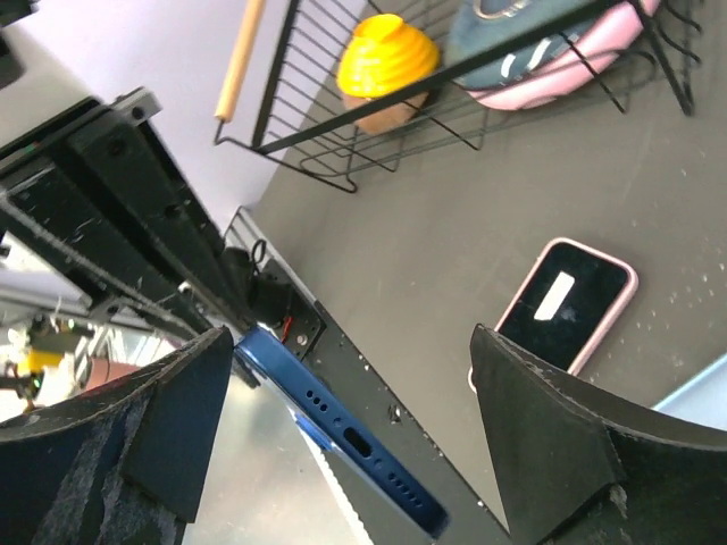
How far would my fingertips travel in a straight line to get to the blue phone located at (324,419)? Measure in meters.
It measures 0.028m.
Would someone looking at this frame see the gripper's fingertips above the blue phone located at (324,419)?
Yes.
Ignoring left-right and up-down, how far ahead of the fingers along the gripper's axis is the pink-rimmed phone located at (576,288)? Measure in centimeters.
13.4cm ahead.
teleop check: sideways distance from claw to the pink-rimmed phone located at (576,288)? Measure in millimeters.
Estimate: 171mm right.
